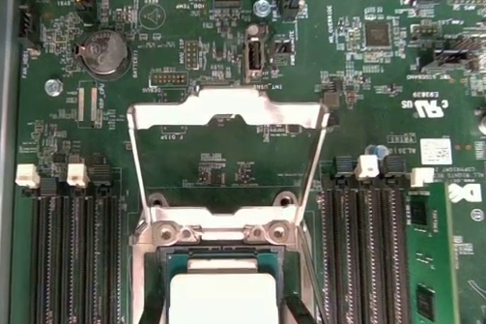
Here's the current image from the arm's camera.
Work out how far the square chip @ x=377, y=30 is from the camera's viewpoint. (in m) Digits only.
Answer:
0.172
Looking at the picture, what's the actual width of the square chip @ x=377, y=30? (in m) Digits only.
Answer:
0.011
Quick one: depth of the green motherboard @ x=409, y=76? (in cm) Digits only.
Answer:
17.0
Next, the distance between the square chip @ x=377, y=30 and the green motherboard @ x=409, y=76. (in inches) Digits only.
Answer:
1.0
